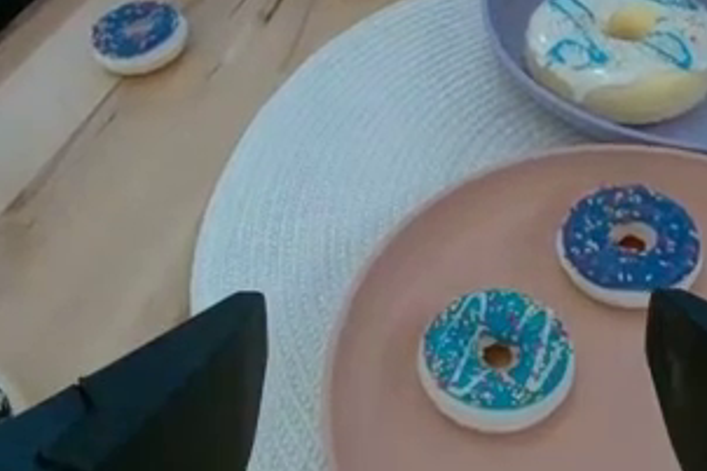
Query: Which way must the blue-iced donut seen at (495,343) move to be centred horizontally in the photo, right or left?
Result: left
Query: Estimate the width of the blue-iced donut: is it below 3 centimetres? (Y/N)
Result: N.
